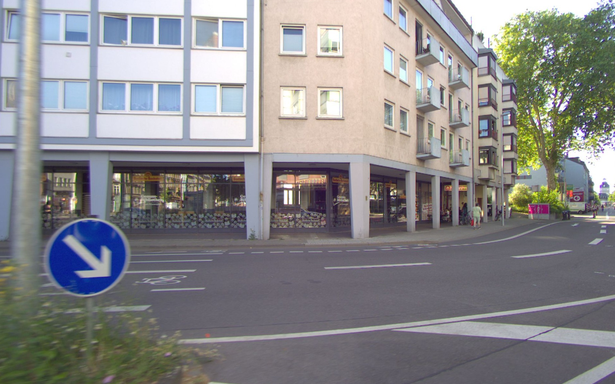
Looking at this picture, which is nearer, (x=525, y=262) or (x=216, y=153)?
(x=525, y=262)

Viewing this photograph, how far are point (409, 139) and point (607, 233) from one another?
9807mm

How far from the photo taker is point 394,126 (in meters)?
17.6

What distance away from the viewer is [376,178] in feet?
82.5

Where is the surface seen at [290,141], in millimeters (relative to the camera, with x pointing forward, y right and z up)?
(14966, -754, 2203)

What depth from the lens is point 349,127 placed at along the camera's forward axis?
1516 centimetres

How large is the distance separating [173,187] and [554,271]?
74.5ft

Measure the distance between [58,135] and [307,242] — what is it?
11.3 m

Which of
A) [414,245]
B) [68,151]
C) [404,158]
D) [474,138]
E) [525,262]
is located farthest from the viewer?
[474,138]

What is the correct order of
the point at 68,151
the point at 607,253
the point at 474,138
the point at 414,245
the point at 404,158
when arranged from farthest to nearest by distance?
the point at 474,138 → the point at 404,158 → the point at 68,151 → the point at 414,245 → the point at 607,253

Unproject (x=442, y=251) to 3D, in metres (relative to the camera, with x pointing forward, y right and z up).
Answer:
(9.64, 3.95, -1.67)

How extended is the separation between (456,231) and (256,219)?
10.3m

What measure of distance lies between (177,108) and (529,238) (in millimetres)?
15289

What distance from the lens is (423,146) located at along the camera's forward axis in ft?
67.0

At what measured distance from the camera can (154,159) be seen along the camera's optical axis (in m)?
16.9

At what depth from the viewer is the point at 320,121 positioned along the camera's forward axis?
49.4 feet

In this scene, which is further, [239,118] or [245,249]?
[239,118]

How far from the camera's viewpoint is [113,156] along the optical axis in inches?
619

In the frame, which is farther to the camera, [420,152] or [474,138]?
[474,138]

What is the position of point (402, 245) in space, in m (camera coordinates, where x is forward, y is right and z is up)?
(11.40, 3.28, -1.78)

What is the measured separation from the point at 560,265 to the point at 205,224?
49.5 ft

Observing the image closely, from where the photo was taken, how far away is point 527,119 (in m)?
51.6

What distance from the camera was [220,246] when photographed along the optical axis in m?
11.5
